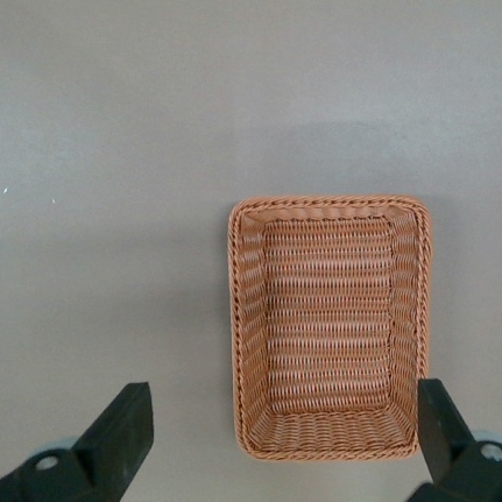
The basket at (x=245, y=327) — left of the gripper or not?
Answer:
Yes
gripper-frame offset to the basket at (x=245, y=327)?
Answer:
7.3 centimeters to the left, then 11.7 centimeters down, then 39.4 centimeters forward
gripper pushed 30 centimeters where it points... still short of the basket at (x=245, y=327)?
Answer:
Yes
